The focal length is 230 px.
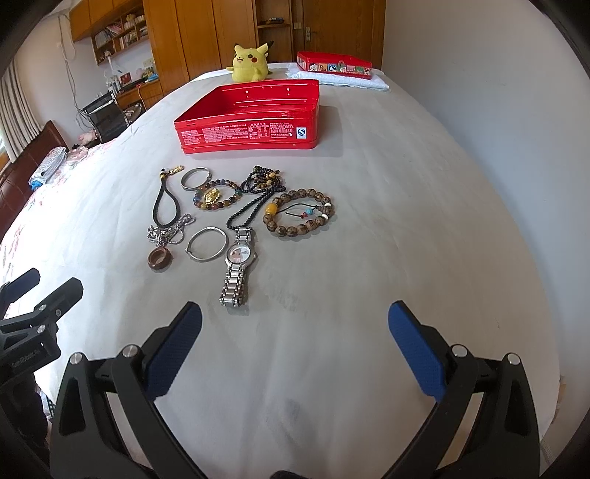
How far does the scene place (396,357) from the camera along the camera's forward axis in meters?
0.16

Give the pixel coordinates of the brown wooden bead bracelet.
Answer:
[299,217]

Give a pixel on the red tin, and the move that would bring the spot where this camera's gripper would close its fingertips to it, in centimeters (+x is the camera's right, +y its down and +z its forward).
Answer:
(250,122), offset (-7.1, -22.2, 18.3)

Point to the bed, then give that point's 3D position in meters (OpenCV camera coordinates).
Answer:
(405, 220), at (0.134, -0.025, 0.253)

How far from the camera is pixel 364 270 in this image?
0.21 metres

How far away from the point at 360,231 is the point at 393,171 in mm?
140

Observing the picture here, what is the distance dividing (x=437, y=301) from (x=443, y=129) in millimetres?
486

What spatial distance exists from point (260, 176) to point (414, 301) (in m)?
0.24

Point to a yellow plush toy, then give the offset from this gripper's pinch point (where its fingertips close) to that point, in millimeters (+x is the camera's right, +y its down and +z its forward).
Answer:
(249, 62), offset (-156, -625, 430)

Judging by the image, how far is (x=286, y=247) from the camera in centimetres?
23.5

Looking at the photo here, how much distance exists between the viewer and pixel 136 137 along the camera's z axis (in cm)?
46.1

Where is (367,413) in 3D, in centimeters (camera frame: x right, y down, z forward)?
(5.7, 13.8, 13.6)

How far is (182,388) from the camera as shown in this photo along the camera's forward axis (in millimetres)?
147

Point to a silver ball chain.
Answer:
(168, 230)

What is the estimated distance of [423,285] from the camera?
0.20 meters

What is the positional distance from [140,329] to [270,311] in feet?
0.46

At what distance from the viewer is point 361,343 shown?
17.3 centimetres

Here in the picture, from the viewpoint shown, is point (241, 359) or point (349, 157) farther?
point (349, 157)

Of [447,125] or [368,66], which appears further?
[447,125]

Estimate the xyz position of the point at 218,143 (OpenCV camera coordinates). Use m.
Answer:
(-0.134, -0.168, 0.346)

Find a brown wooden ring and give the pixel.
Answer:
(160, 258)

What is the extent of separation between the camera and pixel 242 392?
150 millimetres

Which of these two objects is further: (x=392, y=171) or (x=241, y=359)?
(x=392, y=171)
